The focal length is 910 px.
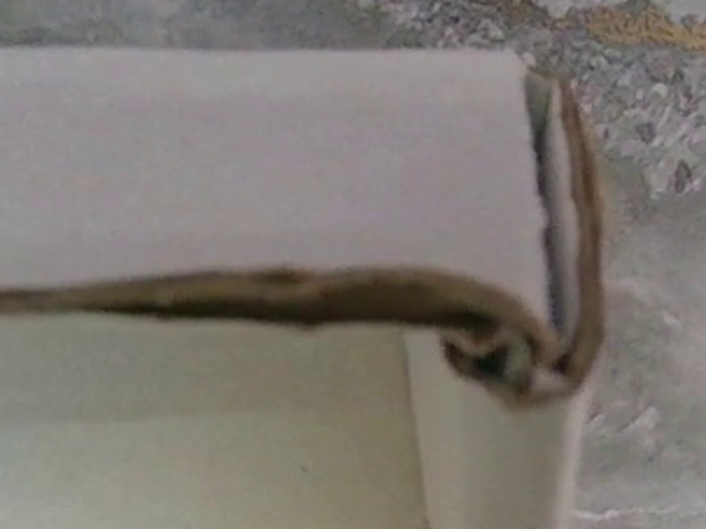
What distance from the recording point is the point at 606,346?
0.106 m

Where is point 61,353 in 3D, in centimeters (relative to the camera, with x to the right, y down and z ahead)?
(-3.6, 1.1, 11.8)

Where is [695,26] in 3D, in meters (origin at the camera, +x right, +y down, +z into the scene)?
(0.037, -0.026, 0.097)

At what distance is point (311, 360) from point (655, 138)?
4.9 centimetres

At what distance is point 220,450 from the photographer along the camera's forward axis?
0.121 metres

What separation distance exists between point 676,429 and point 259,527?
57 millimetres

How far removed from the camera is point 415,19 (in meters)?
0.099

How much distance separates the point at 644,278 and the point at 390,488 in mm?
44

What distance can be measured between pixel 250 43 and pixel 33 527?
0.234 feet

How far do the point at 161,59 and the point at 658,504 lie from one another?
3.12 inches

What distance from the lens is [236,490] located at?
0.402 feet

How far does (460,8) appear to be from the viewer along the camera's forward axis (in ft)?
0.323

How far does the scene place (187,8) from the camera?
0.100 m

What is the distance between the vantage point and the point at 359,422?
4.66 inches

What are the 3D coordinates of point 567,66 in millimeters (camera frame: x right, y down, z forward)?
(23, -22, 99)

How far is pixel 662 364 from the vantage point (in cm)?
10.7

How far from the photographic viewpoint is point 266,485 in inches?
4.80
